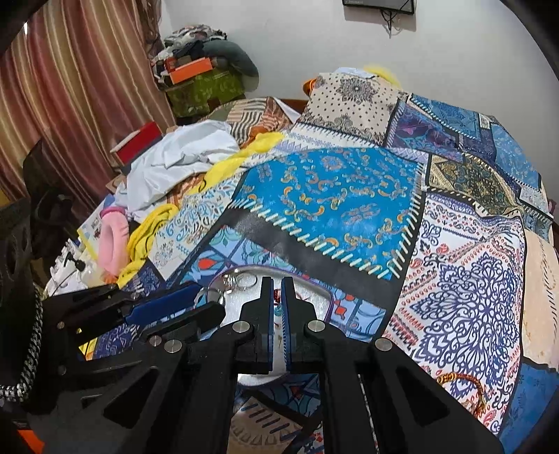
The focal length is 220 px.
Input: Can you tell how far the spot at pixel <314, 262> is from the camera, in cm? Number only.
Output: 20.6
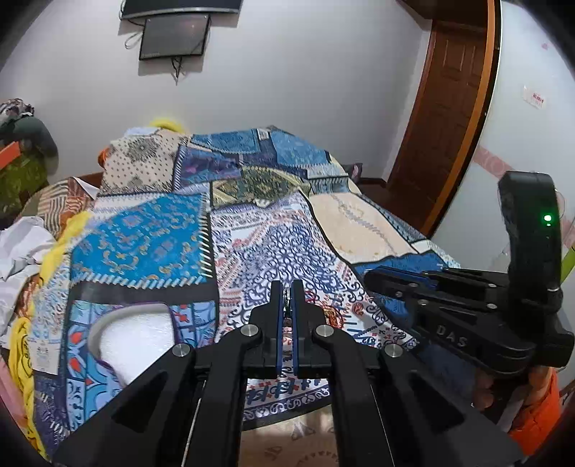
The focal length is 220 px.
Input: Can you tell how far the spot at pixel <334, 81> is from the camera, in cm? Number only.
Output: 135.4
